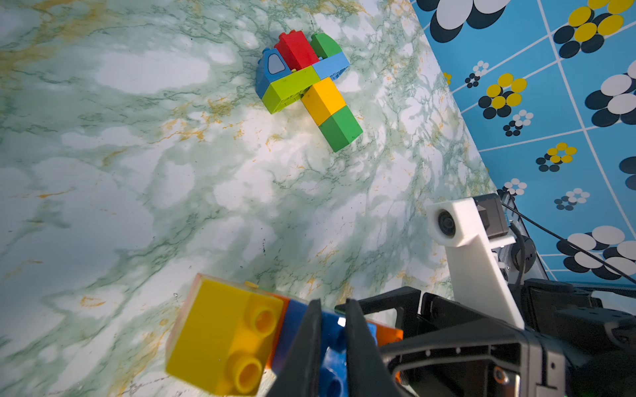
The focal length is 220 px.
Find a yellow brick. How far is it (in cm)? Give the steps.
Pixel: (323, 100)
Endpoints: (308, 110), (338, 90)
Span in the image = sqrt((338 - 308)**2 + (110 - 90)**2) = 36 px
Actual span ~ 4.3 cm
Distance = focal length * actual span / span in the image = 220 * 4.3 / 36 = 26.3 cm
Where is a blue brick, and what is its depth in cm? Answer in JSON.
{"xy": [332, 66], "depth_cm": 27.8}
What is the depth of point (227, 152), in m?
0.218
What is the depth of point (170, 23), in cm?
21.3
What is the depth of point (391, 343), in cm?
12.6
